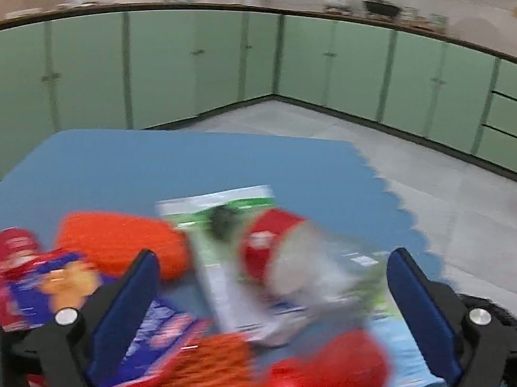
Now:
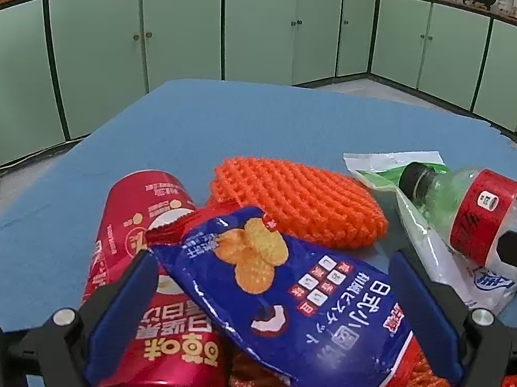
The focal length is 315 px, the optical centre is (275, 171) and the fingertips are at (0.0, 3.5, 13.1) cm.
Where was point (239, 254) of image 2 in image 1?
[58, 287]
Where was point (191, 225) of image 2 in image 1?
[29, 267]
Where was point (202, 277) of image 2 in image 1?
[28, 304]
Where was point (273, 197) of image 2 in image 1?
[96, 243]
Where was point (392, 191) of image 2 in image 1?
[194, 229]
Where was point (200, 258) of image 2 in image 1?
[27, 291]
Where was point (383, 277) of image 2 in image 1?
[172, 304]
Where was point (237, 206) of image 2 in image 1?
[64, 252]
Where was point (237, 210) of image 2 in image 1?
[63, 256]
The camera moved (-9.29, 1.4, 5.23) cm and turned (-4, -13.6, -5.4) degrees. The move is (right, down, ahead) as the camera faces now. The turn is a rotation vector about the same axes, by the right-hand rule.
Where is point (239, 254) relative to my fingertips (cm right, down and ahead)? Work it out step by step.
Same point in image 1: (58, 287)
Lens distortion: too large to triangulate
Estimated depth ≈ 14.8 cm
Right of the camera = (x - centre x) × depth / focal length = (239 - 275) × 14.8 / 315 = -1.7 cm
Down from the camera = (y - centre y) × depth / focal length = (254 - 171) × 14.8 / 315 = 3.9 cm
Offset = (right, down, depth) - fingertips = (-1.7, 3.9, 14.8) - (0.0, 3.5, 13.1) = (-1.7, 0.4, 1.7) cm
Would the fingertips close on that exact spot? no
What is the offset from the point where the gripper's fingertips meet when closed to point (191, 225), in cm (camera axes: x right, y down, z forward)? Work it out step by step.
Same point in image 1: (29, 267)
Lens distortion: too large to triangulate
Estimated depth ≈ 15.0 cm
Right of the camera ≈ -4.2 cm
Down from the camera ≈ 2.6 cm
Offset = (right, down, depth) - fingertips = (-4.2, 2.6, 15.0) - (0.0, 3.5, 13.1) = (-4.2, -0.9, 1.9) cm
Would the fingertips close on that exact spot? no
